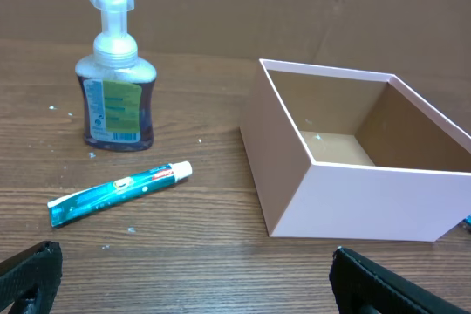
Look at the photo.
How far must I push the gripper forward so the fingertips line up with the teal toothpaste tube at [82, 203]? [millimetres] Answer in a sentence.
Only counting the approach direction, the teal toothpaste tube at [82, 203] is forward of the fingertip plane by 149 millimetres.
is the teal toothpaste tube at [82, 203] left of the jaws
Yes
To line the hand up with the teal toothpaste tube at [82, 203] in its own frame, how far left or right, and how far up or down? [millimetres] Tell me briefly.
The gripper should go 105 millimetres left and 84 millimetres down.
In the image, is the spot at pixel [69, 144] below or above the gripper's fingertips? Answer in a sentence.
The spot at pixel [69, 144] appears above the gripper's fingertips in the image.
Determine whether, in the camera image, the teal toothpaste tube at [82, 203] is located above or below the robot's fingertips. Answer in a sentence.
The teal toothpaste tube at [82, 203] appears above the robot's fingertips in the camera image.
